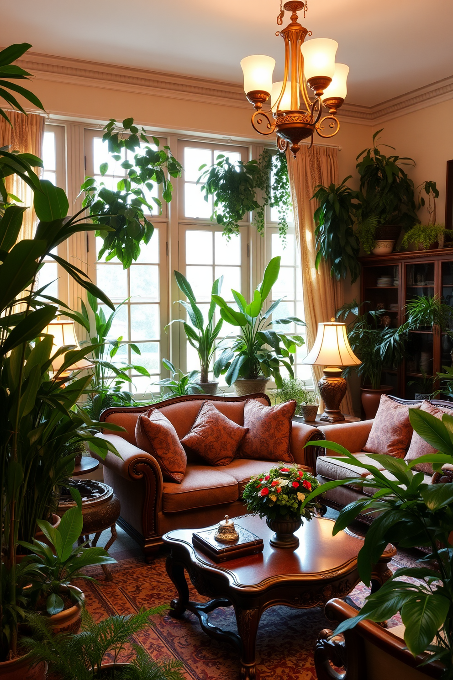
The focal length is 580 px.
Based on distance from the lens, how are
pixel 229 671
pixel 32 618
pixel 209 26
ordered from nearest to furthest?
1. pixel 32 618
2. pixel 229 671
3. pixel 209 26

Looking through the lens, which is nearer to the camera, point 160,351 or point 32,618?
point 32,618

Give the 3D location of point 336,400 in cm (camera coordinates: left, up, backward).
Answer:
(-87, -47, -458)

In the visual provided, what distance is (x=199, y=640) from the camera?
104 inches

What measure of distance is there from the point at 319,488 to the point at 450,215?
4.57m

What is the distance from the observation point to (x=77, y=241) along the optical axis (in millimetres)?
4816

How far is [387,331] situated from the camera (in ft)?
17.2

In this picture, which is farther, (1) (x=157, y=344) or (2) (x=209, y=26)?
(1) (x=157, y=344)

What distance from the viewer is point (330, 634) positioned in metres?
1.57

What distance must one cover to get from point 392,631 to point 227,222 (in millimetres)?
4064

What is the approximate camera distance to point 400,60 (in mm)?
4578

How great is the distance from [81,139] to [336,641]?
14.1ft

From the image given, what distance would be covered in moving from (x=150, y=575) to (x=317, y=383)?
284 cm

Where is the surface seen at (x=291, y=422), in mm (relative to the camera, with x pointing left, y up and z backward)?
(-458, -585, -4121)

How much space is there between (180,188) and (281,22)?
2.19m

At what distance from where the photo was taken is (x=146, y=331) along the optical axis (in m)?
5.16

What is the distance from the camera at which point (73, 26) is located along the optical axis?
13.0ft

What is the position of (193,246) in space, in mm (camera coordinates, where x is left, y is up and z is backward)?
(304, 857, -5336)

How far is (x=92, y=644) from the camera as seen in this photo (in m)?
1.37

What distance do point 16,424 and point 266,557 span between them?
1.40 m

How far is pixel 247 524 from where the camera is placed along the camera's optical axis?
3.01m

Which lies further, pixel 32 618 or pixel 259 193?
pixel 259 193

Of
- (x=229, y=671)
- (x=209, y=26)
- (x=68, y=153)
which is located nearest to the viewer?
(x=229, y=671)
